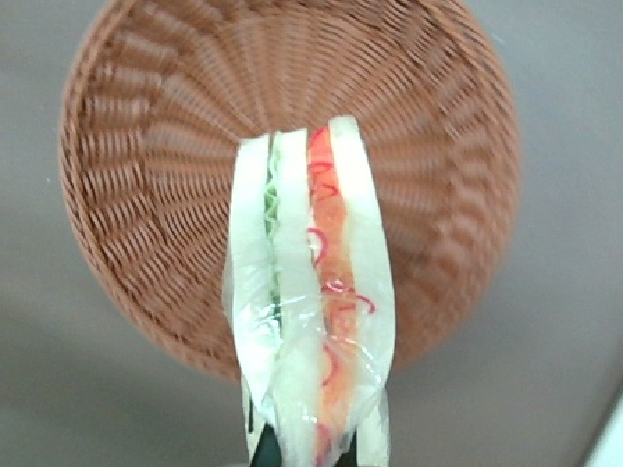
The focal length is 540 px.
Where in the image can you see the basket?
(184,110)

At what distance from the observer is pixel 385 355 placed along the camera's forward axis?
152 mm

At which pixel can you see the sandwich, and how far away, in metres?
(309, 303), 0.159 metres

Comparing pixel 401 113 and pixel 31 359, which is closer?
pixel 401 113

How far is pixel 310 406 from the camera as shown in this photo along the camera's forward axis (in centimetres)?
14.0

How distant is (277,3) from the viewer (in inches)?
14.38

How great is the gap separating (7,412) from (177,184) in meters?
0.259

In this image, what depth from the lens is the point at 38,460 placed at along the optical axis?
1.559ft

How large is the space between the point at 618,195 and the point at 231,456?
0.363 m

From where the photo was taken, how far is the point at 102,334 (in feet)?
1.456

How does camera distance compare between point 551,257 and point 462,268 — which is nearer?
point 462,268

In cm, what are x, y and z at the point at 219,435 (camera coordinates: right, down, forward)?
(-7.6, 16.8, 44.4)

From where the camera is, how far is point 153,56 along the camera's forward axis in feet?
1.218

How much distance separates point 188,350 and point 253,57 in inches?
8.04

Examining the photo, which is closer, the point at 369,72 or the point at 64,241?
the point at 369,72

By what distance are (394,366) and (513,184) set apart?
14.1 centimetres

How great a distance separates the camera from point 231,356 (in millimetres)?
379

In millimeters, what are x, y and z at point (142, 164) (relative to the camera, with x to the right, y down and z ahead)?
(-120, -48, 399)

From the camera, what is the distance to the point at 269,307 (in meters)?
0.161
